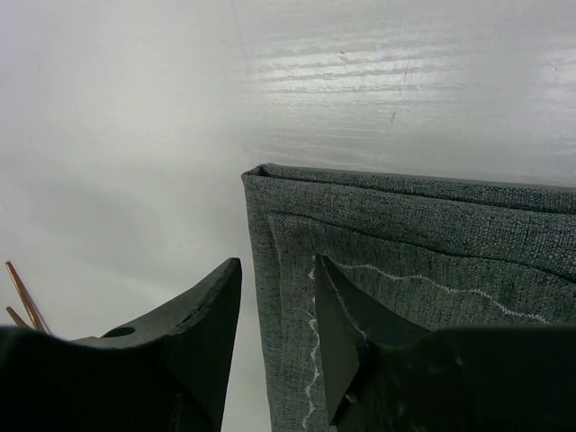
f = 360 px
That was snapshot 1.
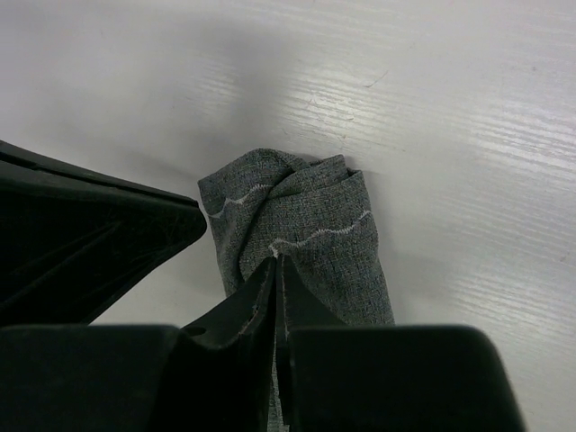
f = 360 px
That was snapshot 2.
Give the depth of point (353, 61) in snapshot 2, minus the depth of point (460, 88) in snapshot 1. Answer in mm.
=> 41 millimeters
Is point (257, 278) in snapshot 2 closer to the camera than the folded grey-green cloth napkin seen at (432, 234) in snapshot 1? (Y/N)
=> Y
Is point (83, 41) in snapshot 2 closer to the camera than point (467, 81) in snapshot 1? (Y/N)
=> N
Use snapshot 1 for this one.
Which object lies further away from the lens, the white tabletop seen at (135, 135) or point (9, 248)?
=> point (9, 248)
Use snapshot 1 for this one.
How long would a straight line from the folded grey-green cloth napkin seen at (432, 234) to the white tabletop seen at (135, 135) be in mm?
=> 180 millimeters
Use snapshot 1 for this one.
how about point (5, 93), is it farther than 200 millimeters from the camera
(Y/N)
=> Y
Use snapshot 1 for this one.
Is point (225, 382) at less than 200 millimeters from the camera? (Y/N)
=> Y
